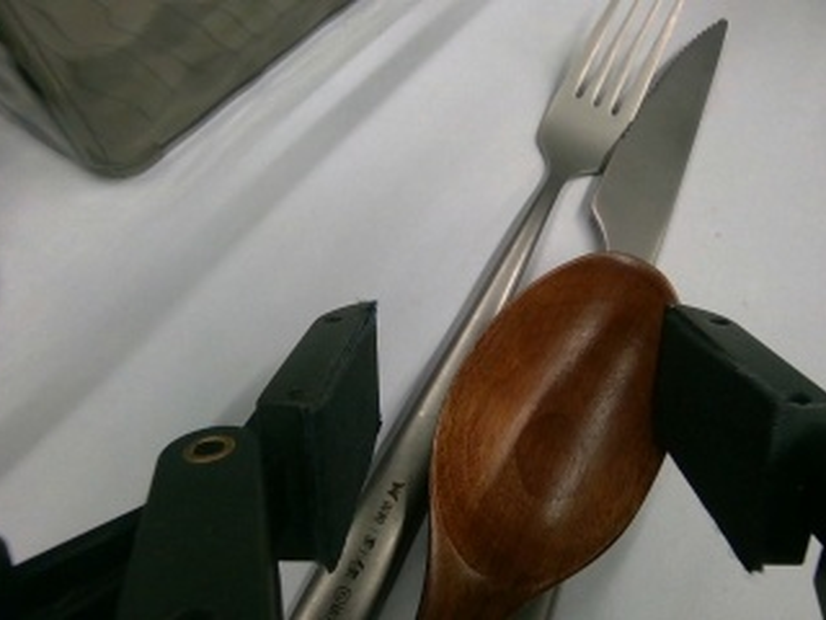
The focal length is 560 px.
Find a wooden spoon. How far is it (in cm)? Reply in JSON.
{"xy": [548, 458], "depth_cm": 8.8}
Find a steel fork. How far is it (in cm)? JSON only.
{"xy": [607, 78], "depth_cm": 17.4}
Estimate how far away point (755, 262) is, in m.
0.16
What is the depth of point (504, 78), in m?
0.17
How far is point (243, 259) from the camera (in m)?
0.13
